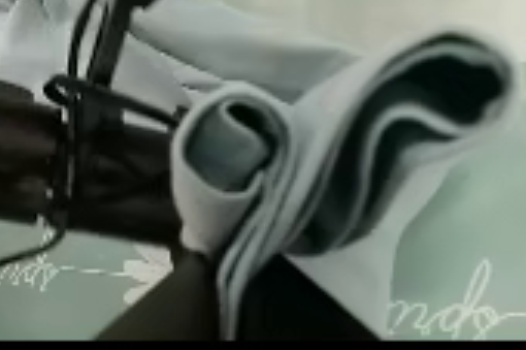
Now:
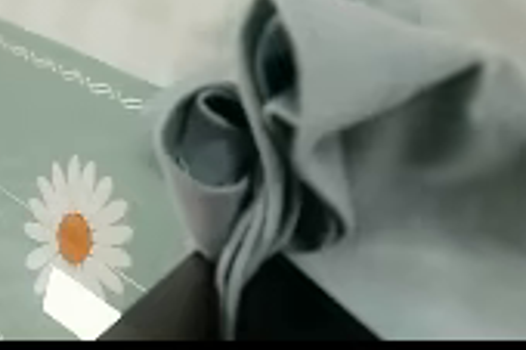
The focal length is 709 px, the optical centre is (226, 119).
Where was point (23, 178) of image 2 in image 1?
out of view
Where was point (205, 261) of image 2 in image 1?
on the gripper
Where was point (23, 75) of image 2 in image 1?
out of view
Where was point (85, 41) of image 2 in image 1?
out of view
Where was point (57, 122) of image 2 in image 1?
out of view
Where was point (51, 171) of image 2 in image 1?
out of view
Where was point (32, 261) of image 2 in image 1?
out of view
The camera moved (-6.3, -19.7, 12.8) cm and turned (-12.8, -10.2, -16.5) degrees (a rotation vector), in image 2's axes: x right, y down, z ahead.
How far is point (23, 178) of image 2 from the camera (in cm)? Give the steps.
In image 1: out of view, so can't triangulate
Depth ~ 59.4 cm
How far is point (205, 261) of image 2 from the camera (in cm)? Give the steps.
In image 1: it moves with the camera, so can't triangulate
Depth ~ 17.3 cm
